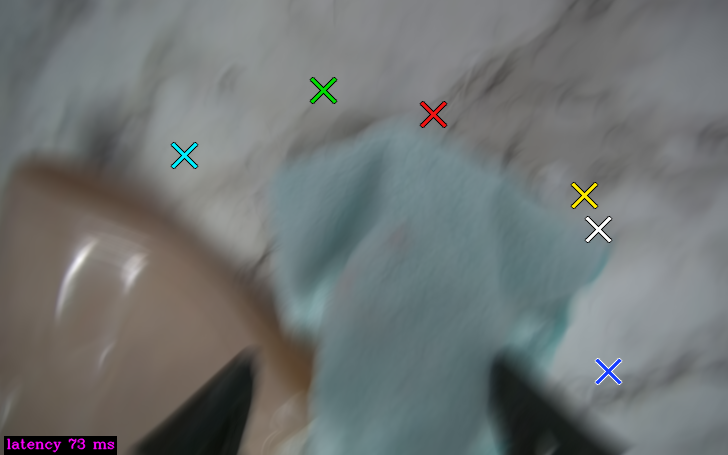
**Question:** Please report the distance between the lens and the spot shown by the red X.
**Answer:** The distance between the lens and the spot shown by the red X is 4.3 in.

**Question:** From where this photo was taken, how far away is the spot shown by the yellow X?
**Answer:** The camera depth at the spot shown by the yellow X is 4.3 in.

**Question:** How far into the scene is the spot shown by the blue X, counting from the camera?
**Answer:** The estimated depth of the spot shown by the blue X from the camera is 4.9 in.

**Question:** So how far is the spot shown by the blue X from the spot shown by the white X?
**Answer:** The actual distance between the spot shown by the blue X and the spot shown by the white X is close to 2.6 in.

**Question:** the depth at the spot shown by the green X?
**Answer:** The depth of the spot shown by the green X is 4.4 in.

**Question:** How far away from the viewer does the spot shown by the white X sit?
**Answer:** Looking through the camera, the spot shown by the white X is about 4.4 in away.

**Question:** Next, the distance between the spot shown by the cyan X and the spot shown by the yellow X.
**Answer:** The Euclidean distance from the spot shown by the cyan X to the spot shown by the yellow X measures 7.3 in.

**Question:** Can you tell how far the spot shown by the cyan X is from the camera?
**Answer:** The spot shown by the cyan X lies at roughly 5.0 in from the camera.

